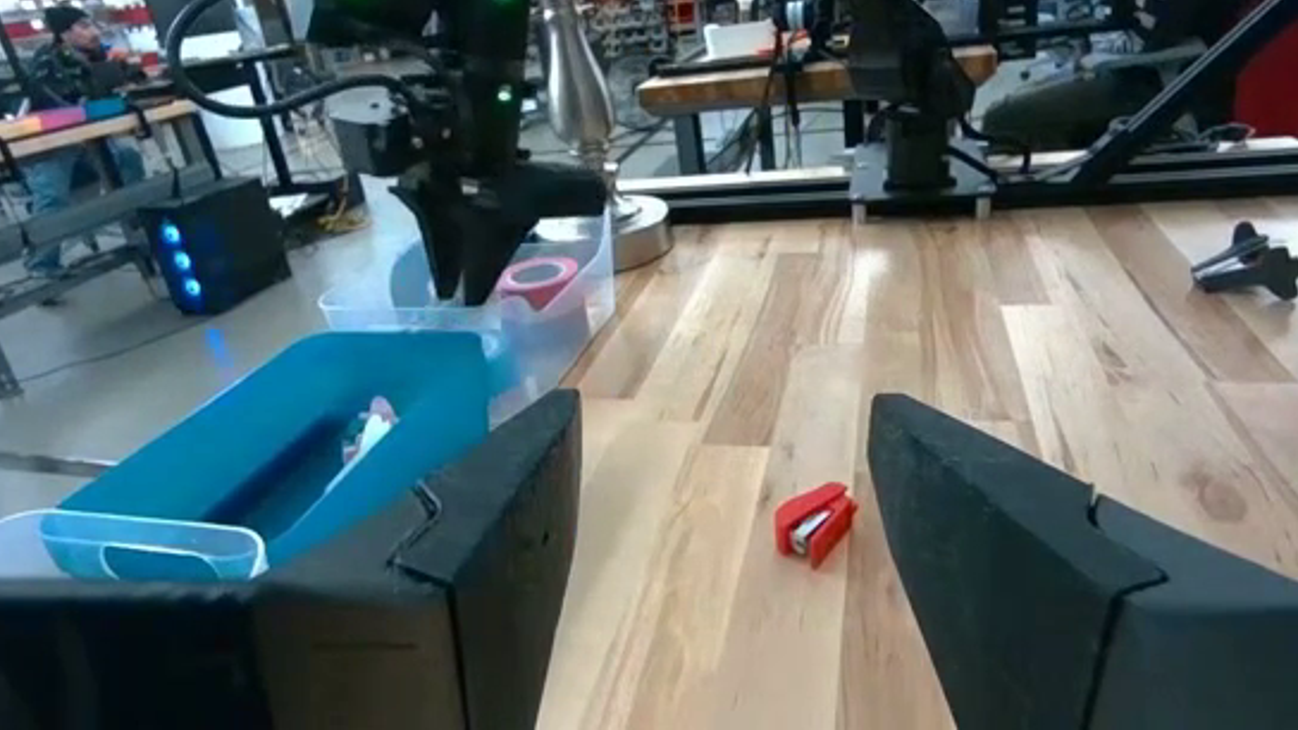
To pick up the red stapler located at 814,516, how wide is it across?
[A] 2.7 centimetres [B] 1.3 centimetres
[A]

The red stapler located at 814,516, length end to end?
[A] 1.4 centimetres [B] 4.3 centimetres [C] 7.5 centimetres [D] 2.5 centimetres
[B]

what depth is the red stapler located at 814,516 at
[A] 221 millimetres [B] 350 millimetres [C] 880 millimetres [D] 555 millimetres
[B]

